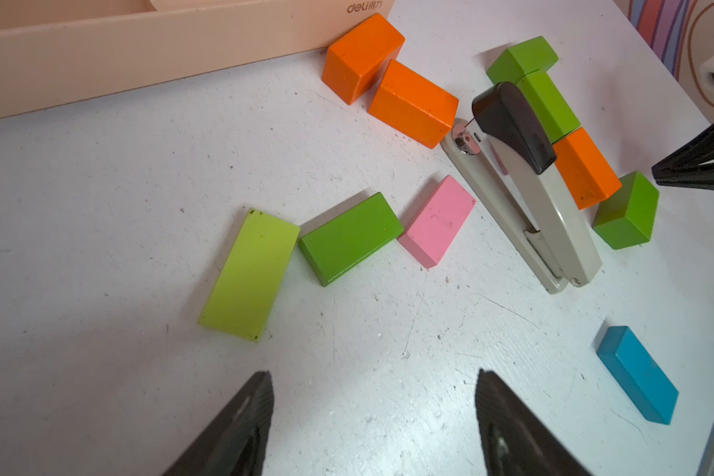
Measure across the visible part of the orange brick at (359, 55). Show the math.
Real span ≈ 6.3 cm
Endpoints: (330, 87), (390, 24)
Apparent span = sqrt((390 - 330)^2 + (87 - 24)^2) = 87 px
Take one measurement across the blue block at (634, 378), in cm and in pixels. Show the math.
Real span ≈ 3.1 cm
Endpoints: (622, 388), (655, 363)
Apparent span = sqrt((655 - 622)^2 + (388 - 363)^2) = 41 px
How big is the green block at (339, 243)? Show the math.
Real span ≈ 6.0 cm
Endpoints: (309, 264), (391, 210)
Apparent span = sqrt((391 - 309)^2 + (264 - 210)^2) = 98 px
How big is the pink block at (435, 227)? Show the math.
Real span ≈ 6.0 cm
Endpoints: (414, 256), (464, 189)
Apparent span = sqrt((464 - 414)^2 + (256 - 189)^2) = 84 px
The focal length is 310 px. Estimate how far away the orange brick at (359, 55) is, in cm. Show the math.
Distance from the camera = focal length * real span / apparent span = 310 * 6.3 / 87 = 22.4 cm
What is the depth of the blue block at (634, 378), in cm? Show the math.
Distance from the camera = focal length * real span / apparent span = 310 * 3.1 / 41 = 23.4 cm
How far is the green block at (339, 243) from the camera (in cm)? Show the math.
Distance from the camera = focal length * real span / apparent span = 310 * 6.0 / 98 = 19.0 cm
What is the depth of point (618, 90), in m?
0.372
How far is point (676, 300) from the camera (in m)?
0.283
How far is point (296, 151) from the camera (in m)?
0.202
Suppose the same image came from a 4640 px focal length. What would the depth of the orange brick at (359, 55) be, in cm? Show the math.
Distance from the camera = focal length * real span / apparent span = 4640 * 6.3 / 87 = 336.0 cm
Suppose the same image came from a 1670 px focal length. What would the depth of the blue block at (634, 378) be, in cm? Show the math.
Distance from the camera = focal length * real span / apparent span = 1670 * 3.1 / 41 = 126.3 cm
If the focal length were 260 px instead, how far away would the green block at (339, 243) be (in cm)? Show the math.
Distance from the camera = focal length * real span / apparent span = 260 * 6.0 / 98 = 15.9 cm
